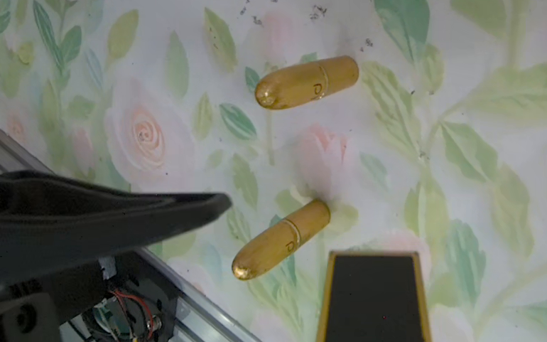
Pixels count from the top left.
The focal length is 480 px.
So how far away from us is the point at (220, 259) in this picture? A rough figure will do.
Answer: 40 centimetres
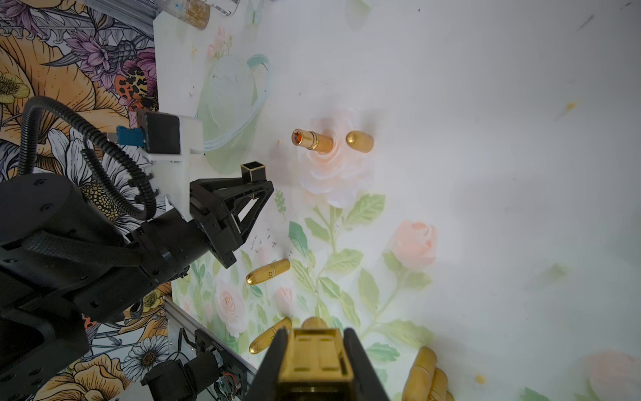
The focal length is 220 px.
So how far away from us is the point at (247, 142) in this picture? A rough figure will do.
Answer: 39 centimetres
